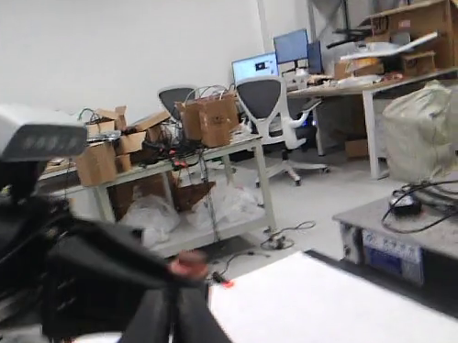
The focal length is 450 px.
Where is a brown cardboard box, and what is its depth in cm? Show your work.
Location: (95, 164)
Edge pixels: (91, 144), (101, 182)
Span in the image = sqrt((101 - 91)**2 + (182 - 144)**2) = 39 px
True span ~ 19.1 cm
Distance = focal length * true span / span in the image = 450 * 19.1 / 39 = 220.4 cm
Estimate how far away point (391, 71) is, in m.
3.201
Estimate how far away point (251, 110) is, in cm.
331.7
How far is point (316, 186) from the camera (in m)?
3.250
